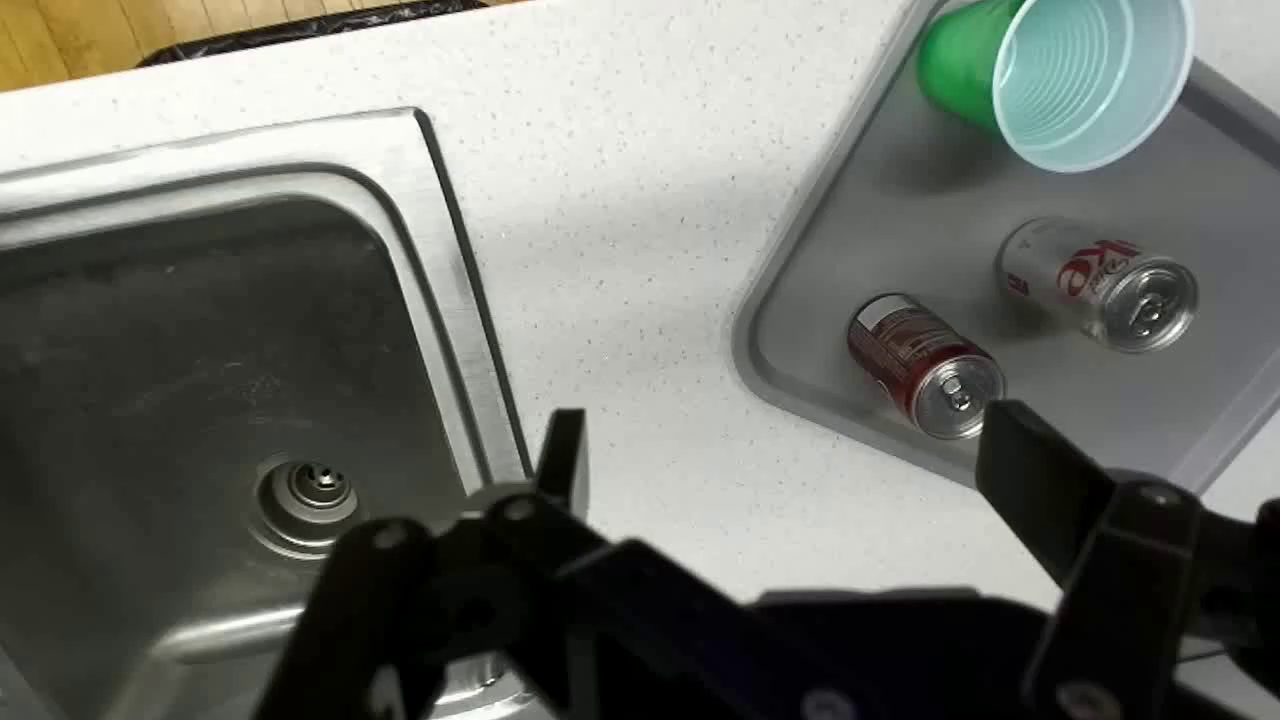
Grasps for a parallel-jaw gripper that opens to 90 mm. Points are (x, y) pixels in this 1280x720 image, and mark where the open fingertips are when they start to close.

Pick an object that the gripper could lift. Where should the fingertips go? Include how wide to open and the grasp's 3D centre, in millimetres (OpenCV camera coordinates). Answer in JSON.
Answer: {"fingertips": [[1074, 350], [1155, 231]], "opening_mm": 76, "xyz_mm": [267, -39, 418]}

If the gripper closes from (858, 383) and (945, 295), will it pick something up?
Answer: No

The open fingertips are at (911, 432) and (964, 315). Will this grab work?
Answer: Yes

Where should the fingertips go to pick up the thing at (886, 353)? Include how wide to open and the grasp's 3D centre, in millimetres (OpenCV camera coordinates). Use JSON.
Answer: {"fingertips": [[884, 418], [981, 326]], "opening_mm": 76, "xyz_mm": [169, 7, 432]}

